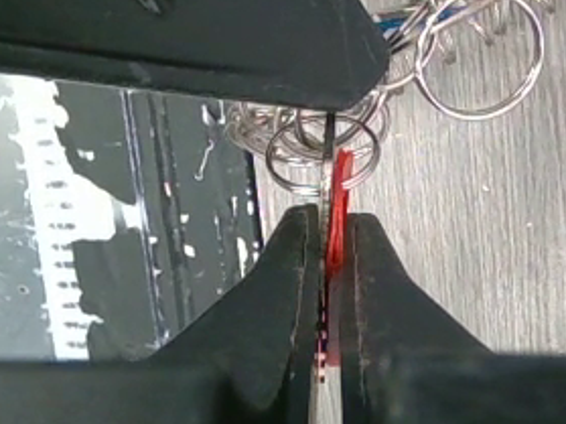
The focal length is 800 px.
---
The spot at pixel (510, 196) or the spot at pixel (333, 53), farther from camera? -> spot at pixel (510, 196)
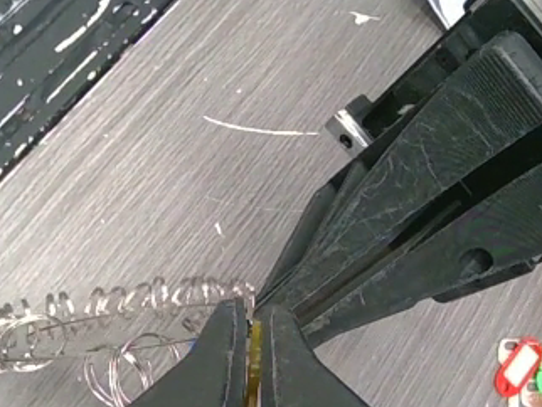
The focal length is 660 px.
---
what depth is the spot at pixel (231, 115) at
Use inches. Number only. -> 17.2
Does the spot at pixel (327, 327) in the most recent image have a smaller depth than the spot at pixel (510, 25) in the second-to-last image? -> yes
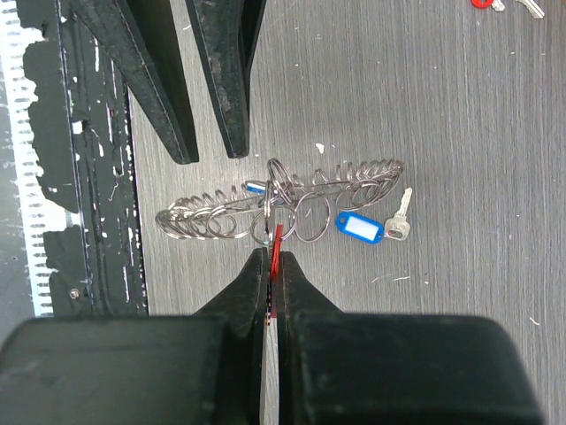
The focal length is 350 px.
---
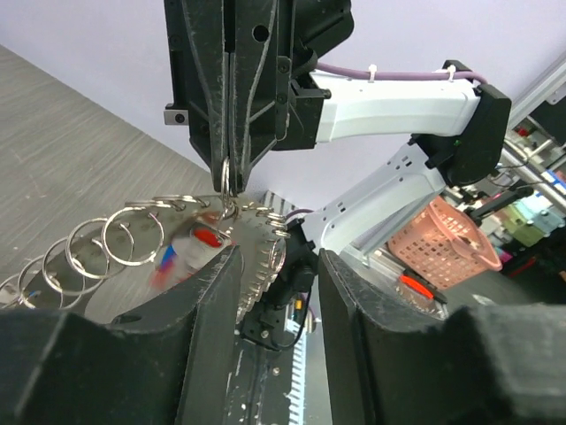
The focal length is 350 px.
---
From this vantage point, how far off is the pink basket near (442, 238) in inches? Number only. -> 36.2
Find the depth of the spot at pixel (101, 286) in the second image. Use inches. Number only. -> 15.4
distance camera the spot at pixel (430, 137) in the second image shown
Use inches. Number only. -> 6.6
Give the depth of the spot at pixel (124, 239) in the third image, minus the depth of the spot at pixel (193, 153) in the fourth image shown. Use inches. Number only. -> -15.5
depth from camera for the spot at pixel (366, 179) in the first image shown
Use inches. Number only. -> 13.9
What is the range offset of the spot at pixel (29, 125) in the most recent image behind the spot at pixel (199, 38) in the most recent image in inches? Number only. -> 15.1
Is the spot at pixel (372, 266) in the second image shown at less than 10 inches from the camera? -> yes
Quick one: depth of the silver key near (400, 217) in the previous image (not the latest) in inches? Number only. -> 13.5
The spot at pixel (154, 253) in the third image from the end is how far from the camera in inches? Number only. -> 15.9
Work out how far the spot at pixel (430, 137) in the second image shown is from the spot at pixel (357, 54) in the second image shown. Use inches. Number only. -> 12.8
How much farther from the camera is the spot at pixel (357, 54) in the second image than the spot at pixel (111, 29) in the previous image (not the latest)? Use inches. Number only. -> 15.7
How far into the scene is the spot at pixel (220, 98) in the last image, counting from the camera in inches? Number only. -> 6.3
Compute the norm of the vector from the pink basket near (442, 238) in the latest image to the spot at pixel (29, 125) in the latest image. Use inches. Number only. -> 36.8
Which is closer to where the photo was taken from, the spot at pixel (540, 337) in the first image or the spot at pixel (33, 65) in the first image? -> spot at pixel (33, 65) in the first image
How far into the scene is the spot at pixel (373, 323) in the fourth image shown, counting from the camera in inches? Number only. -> 2.6
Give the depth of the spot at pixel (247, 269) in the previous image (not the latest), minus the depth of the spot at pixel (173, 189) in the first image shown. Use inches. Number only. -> -11.0
